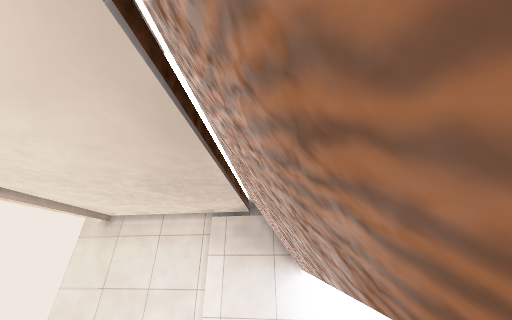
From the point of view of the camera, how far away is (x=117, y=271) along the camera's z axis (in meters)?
1.232

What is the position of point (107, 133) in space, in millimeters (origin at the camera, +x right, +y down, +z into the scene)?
(-374, -67, 496)

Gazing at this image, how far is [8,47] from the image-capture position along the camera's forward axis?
11.62 inches

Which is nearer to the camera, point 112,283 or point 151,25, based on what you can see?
point 112,283

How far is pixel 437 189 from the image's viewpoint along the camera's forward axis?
6.2 cm

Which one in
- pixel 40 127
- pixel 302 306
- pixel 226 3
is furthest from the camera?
pixel 302 306

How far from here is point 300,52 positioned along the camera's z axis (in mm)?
79

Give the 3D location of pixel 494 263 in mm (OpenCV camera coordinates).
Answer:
(73, 32, 61)

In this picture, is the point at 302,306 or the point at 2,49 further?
the point at 302,306

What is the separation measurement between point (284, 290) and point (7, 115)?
124.2 centimetres

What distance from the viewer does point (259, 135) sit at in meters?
0.204

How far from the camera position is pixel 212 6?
122 mm

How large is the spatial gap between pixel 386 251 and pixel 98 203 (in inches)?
54.81

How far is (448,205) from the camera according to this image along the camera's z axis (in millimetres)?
62

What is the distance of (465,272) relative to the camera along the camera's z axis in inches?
2.87

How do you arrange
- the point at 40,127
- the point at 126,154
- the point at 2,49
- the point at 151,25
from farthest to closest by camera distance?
the point at 151,25
the point at 126,154
the point at 40,127
the point at 2,49

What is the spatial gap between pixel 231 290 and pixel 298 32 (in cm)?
129.4

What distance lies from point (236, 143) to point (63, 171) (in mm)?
735

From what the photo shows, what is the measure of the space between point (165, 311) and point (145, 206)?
1.957 feet

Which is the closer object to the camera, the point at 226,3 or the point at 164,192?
the point at 226,3

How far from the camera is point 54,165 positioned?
2.172 feet

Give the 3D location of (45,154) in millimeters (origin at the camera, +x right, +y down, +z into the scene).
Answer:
(-634, -17, 593)

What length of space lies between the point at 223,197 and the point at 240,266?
1.497 feet
